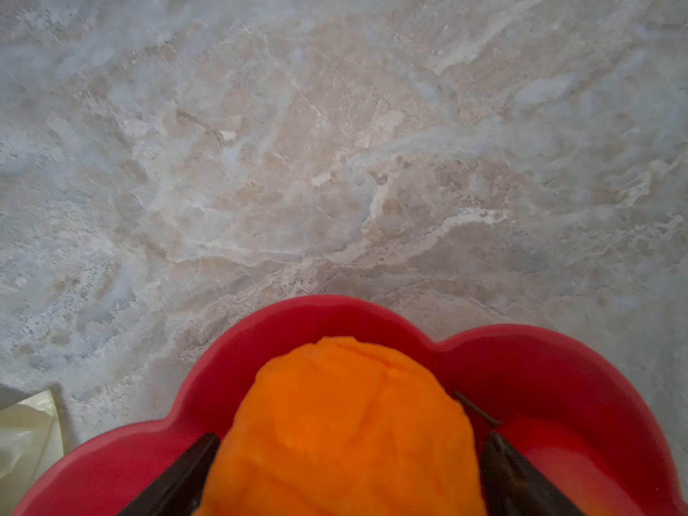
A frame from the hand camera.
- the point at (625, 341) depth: 143 mm
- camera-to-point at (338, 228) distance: 154 mm
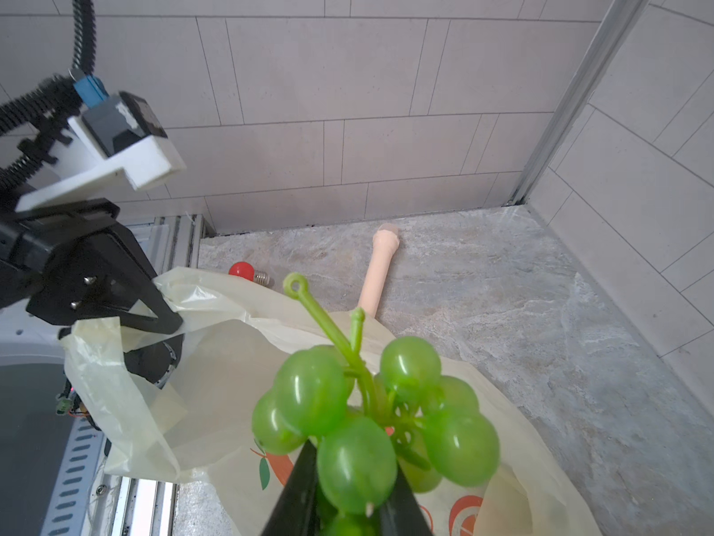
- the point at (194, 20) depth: 401 mm
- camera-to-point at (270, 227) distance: 665 mm
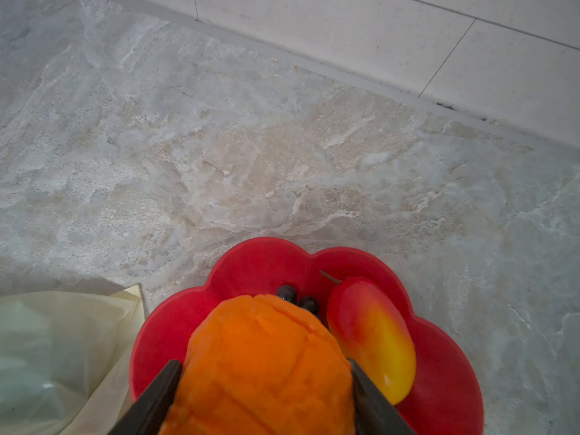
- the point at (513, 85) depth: 310 mm
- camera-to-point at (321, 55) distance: 331 mm
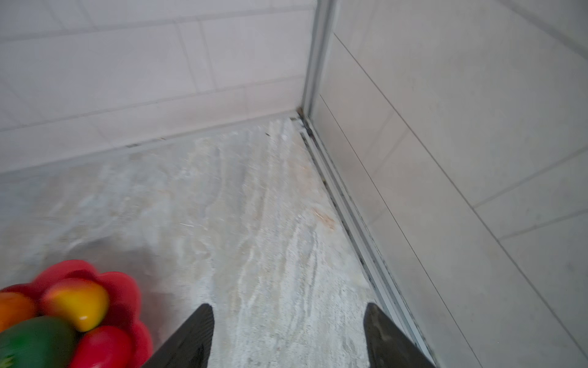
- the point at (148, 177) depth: 410 mm
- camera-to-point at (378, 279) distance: 357 mm
